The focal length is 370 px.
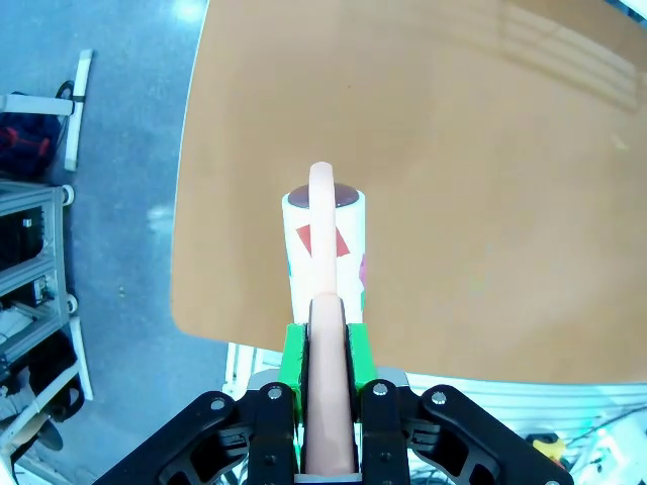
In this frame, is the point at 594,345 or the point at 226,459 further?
the point at 594,345

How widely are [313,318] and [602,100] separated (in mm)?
505

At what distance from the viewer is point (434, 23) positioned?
36.7 centimetres

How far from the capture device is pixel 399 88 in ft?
1.28

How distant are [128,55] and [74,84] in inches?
11.21

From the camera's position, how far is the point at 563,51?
14.14 inches

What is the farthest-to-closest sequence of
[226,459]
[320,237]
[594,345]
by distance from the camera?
[594,345] → [320,237] → [226,459]

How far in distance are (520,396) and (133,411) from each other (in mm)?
1623

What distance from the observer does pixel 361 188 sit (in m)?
0.42

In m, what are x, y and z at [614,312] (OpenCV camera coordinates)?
(0.456, 0.101, 0.438)

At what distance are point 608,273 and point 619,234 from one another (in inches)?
2.33

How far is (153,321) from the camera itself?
4.404 ft

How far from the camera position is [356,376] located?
4.59 inches

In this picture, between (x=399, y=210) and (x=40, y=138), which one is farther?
(x=40, y=138)

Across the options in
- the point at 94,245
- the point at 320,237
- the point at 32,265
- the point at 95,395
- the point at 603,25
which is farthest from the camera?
the point at 95,395

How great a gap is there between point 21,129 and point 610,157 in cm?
175.9

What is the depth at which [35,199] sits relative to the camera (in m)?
1.08

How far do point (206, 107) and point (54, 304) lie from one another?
1.35 m

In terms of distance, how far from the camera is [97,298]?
133.6 cm

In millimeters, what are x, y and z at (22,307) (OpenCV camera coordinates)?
(-1256, 250, 1156)

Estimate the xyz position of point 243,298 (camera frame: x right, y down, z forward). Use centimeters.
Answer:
(-10.1, 6.4, 45.6)

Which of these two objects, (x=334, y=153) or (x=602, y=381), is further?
(x=602, y=381)

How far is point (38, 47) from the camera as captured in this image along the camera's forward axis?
1097 mm
